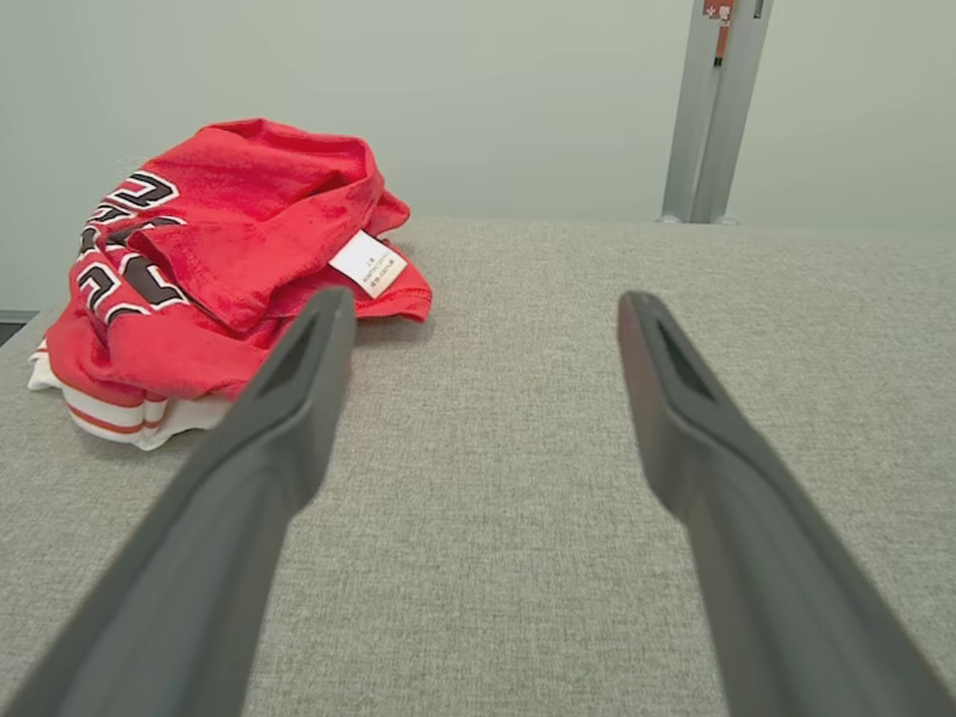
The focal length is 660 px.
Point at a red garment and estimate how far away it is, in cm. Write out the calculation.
Location: (220, 227)
Opposite edges: (45, 350), (385, 189)
Size in pixels = √((385 - 45)² + (350 - 189)²) = 376 px
True size ≈ 17.7 cm
Depth = focal length × true size / size in pixels = 660 × 17.7 / 376 = 31.1 cm
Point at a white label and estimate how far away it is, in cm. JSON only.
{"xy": [371, 265], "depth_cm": 33.9}
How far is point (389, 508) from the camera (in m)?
0.250
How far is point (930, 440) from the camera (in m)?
0.273
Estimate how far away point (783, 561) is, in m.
0.063
